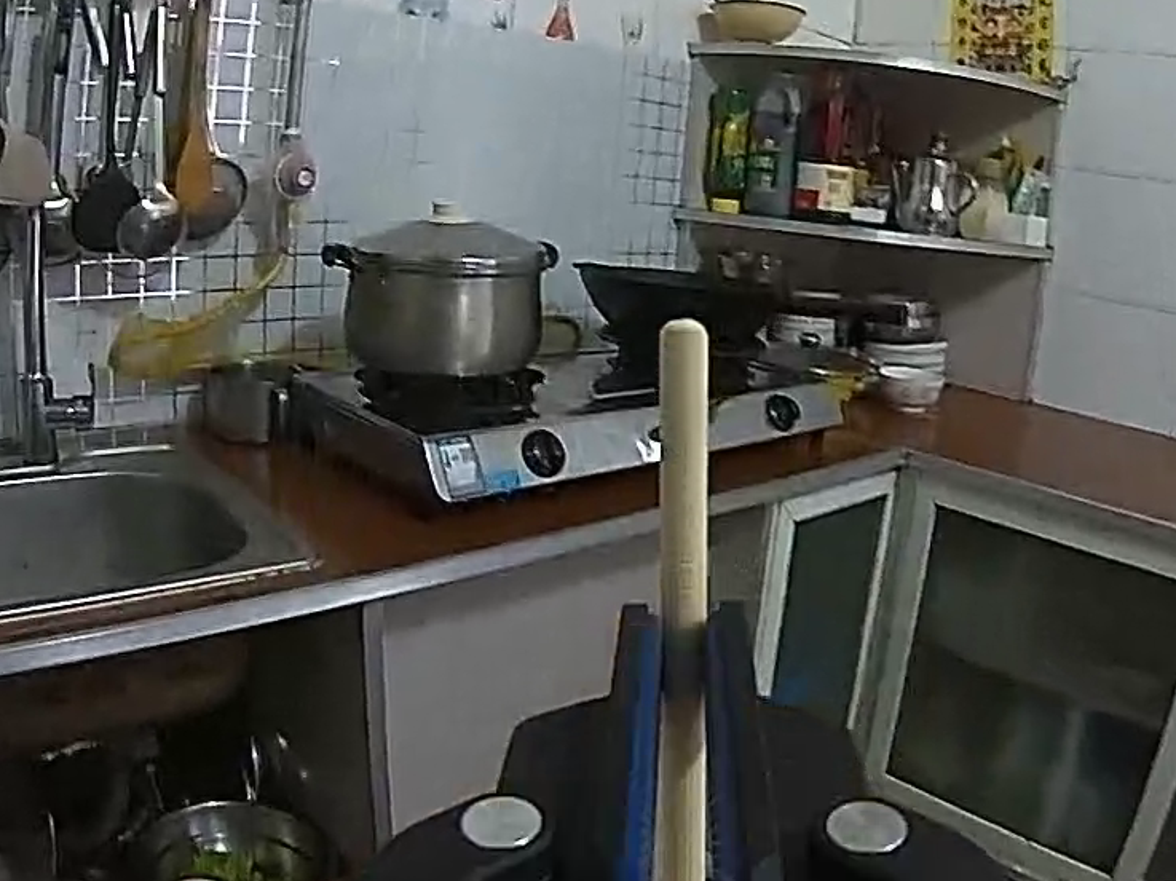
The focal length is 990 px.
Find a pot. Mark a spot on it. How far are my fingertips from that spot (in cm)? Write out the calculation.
Where the fingertips would meet: at (676, 649), depth ≈ 13.1 cm
Pot: at (444, 294), depth ≈ 109.8 cm
Forward = object depth - fingertip depth = 109.8 - 13.1 = 96.7 cm
Right of the fingertips ≈ -26.6 cm
Down from the fingertips ≈ -14.6 cm
Total distance = sqrt(forward^2 + right^2 + down^2) = sqrt(96.7^2 + (-26.6)^2 + (-14.6)^2) = 101.3 cm
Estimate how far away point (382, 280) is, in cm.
109.2
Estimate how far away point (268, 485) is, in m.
1.05
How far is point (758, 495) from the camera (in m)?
1.25
